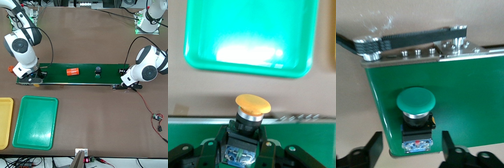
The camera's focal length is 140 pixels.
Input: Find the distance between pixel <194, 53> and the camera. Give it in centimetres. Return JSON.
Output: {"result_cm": 27}
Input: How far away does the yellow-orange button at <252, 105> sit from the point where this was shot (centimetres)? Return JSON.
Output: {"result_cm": 14}
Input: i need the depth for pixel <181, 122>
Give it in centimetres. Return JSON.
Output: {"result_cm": 22}
